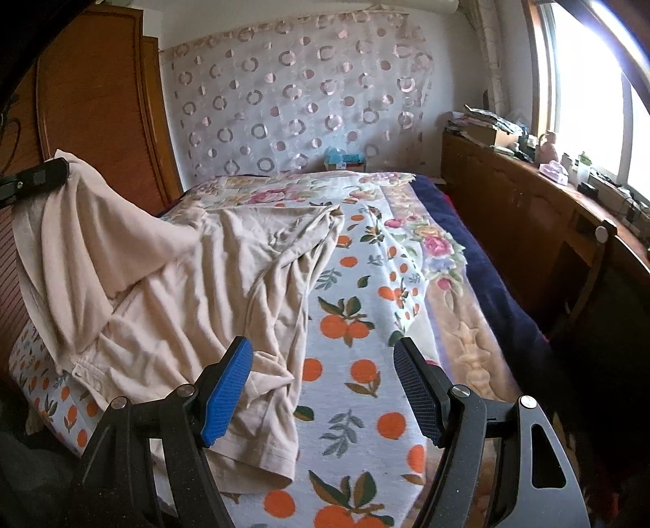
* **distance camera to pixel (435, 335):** 482 mm.
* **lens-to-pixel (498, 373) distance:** 373 mm.
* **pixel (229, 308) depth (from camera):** 230 mm.
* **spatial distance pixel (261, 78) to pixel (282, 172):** 858 mm.
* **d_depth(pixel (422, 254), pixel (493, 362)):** 331 mm.
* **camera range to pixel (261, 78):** 1486 mm.
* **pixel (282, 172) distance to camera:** 2003 mm.
